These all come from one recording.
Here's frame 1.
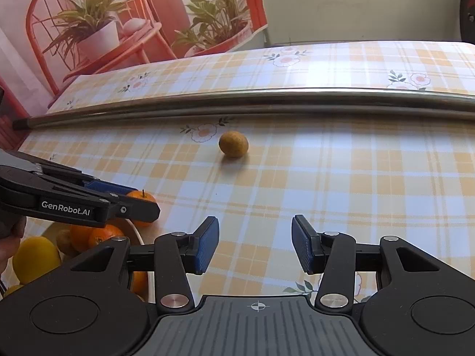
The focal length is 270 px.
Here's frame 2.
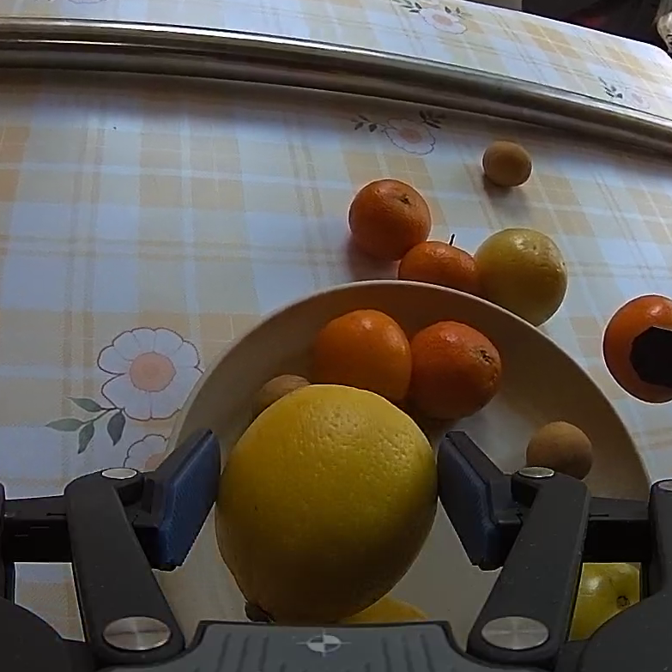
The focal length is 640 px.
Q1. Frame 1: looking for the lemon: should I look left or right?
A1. left

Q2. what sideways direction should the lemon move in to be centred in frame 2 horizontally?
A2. left

